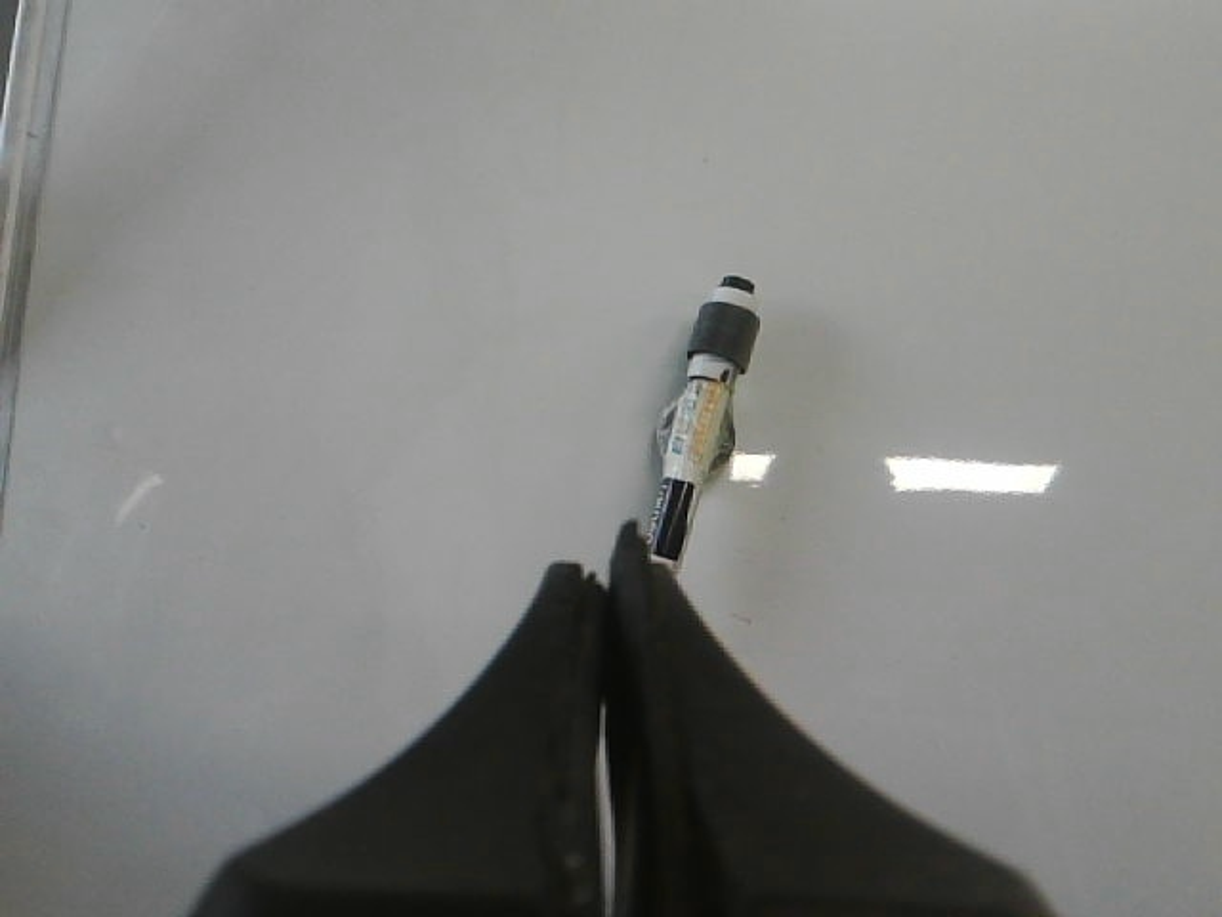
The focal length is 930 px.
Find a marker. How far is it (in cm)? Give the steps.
Position in the image: (728, 323)
Endpoints: (675, 414), (723, 427)
Apparent span = sqrt((723 - 675)^2 + (427 - 414)^2) = 50 px
Real span ≈ 1.9 cm
Distance = focal length * real span / apparent span = 930 * 1.9 / 50 = 35.3 cm
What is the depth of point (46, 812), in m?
0.355
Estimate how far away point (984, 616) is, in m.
0.354
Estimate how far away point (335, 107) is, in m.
0.402
